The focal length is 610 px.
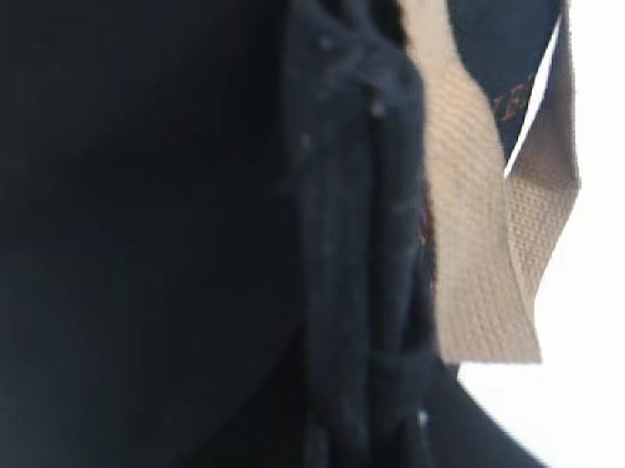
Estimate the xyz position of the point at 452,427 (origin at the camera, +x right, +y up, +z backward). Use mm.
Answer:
(18, -24, -78)

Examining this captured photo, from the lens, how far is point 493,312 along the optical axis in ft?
0.501

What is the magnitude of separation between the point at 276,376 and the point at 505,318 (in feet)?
0.269

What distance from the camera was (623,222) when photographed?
310 millimetres

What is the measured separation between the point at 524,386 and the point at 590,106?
201 mm

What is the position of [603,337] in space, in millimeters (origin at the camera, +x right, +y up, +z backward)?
(128, -45, -267)

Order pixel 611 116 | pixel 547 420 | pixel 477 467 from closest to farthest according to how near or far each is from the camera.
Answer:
1. pixel 477 467
2. pixel 547 420
3. pixel 611 116

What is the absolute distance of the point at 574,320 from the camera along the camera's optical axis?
0.271m

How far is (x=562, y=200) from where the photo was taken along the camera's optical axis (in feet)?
0.713

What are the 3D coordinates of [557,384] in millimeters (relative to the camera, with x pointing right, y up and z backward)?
(100, -61, -251)

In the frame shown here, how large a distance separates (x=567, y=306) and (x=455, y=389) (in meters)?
0.210

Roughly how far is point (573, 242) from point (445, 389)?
0.783ft

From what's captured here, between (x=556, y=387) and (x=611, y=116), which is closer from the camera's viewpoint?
(x=556, y=387)

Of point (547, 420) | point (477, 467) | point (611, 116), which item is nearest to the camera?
point (477, 467)

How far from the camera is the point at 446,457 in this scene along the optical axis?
7.1 centimetres

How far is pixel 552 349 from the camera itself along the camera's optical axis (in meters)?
0.260

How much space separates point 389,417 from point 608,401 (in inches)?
8.08

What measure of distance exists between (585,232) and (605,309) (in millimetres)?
44

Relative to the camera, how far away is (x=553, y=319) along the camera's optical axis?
0.269 meters

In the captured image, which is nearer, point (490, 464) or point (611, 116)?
point (490, 464)

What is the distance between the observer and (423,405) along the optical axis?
0.271ft

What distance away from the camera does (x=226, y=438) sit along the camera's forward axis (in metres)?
0.077

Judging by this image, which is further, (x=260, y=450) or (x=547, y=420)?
(x=547, y=420)
